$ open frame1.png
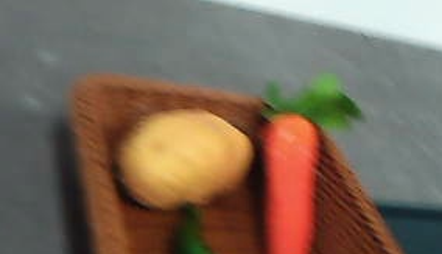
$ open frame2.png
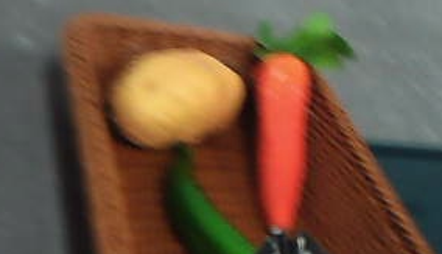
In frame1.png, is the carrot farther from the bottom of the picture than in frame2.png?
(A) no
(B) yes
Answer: (A) no
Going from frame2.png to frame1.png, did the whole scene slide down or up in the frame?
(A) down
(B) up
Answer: (A) down
